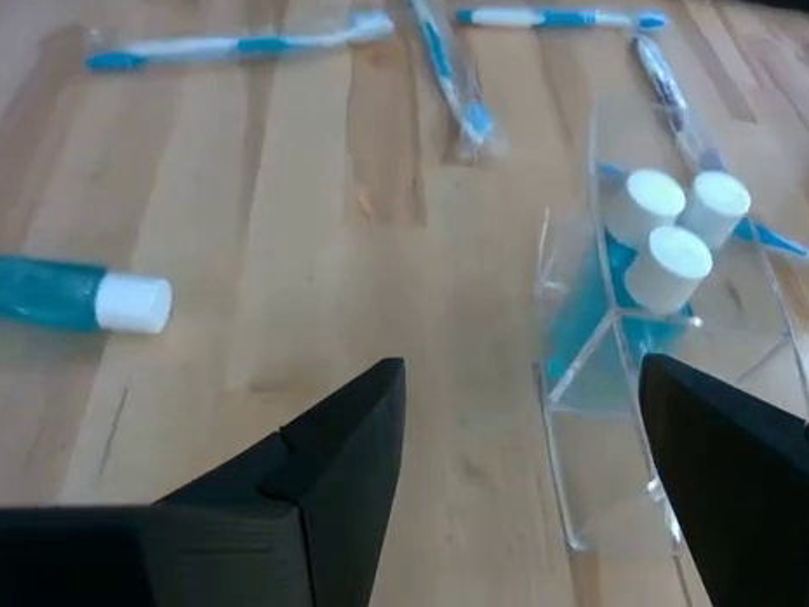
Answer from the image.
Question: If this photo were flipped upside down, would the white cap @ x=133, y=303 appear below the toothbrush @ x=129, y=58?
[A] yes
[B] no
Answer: B

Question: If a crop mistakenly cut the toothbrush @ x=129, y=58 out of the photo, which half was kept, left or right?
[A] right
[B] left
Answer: A

